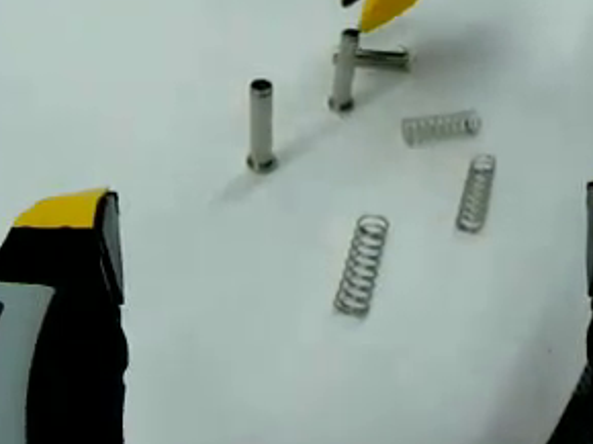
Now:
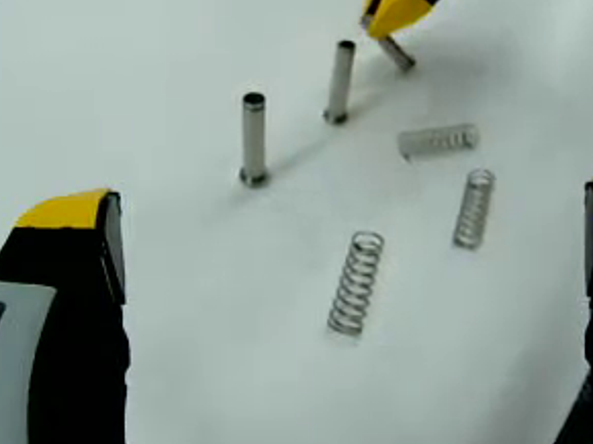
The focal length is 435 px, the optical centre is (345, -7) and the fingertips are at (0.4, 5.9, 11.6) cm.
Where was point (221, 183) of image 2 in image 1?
[229, 169]
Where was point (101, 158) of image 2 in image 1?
[109, 149]
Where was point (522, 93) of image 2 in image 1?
[521, 80]
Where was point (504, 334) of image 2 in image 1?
[508, 317]
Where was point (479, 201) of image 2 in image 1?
[481, 186]
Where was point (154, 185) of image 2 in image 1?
[159, 176]
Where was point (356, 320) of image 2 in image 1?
[362, 301]
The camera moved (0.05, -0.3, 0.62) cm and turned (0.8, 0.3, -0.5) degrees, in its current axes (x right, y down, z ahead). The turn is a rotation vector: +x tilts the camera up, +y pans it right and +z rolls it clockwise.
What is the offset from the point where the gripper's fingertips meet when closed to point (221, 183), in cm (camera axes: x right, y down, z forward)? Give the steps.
Match in image 1: (229, 169)
Lens distortion: too large to triangulate
Estimated depth ≈ 21.9 cm
Right of the camera ≈ -6.9 cm
Down from the camera ≈ 10.5 cm
Offset = (right, down, depth) − fingertips = (-6.9, 10.5, 21.9) − (0.4, 5.9, 11.6) = (-7.3, 4.6, 10.3) cm
Between the fingers? no
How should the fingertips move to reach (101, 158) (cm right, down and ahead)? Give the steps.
Match in image 1: (109, 149)
Lens distortion: too large to triangulate
Estimated depth ≈ 21.4 cm
Right of the camera ≈ -14.4 cm
Down from the camera ≈ 9.7 cm
Offset = (right, down, depth) − fingertips = (-14.4, 9.7, 21.4) − (0.4, 5.9, 11.6) = (-14.8, 3.8, 9.8) cm
Between the fingers? no
